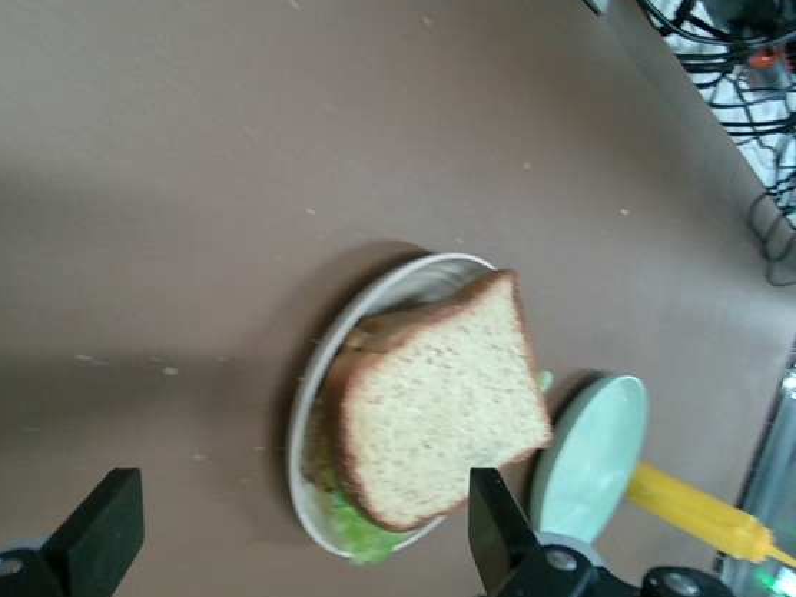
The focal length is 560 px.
the slice @ (431,391) sideways correction ... 5.8 centimetres to the right
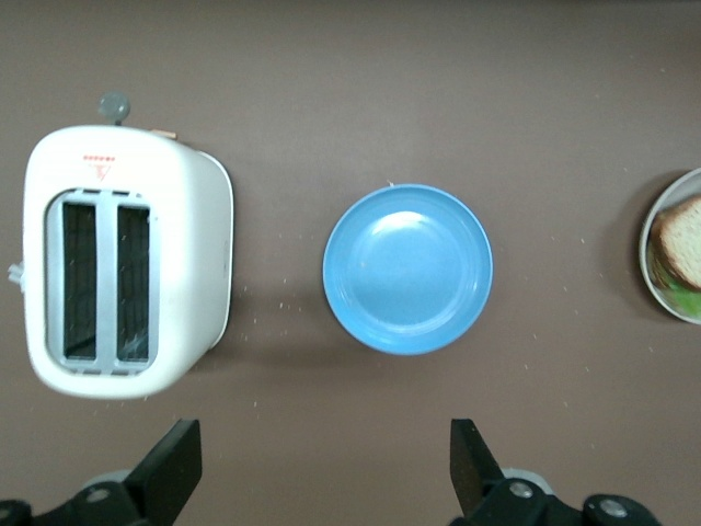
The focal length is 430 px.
the toaster @ (125,276) sideways correction ... 18.1 centimetres to the left
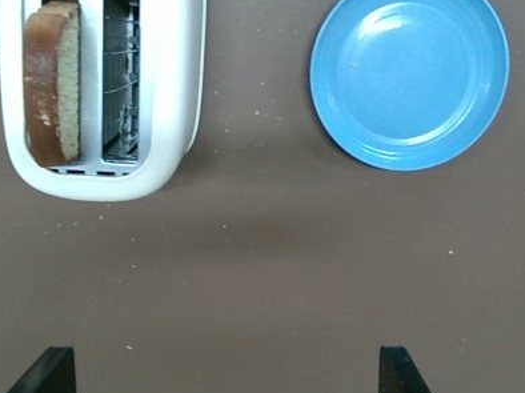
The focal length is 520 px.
the slice @ (51,33) sideways correction ... 11.4 centimetres to the left
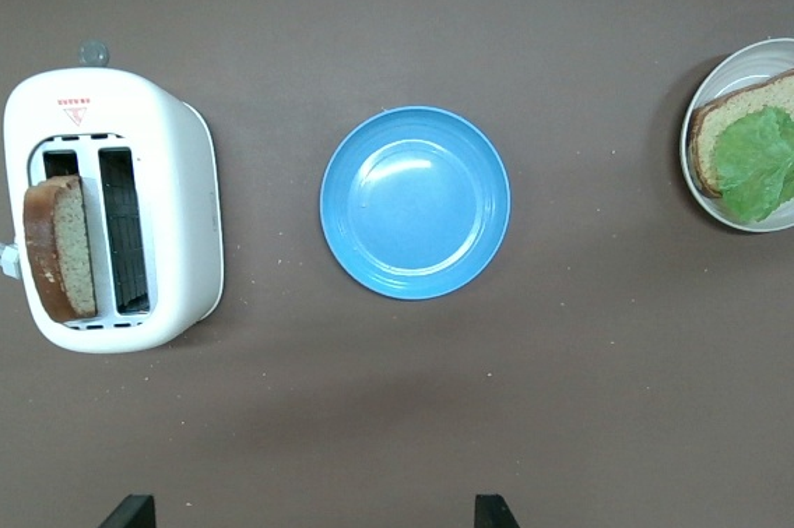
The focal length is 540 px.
the toaster @ (99,125) sideways correction ... 18.0 centimetres to the left
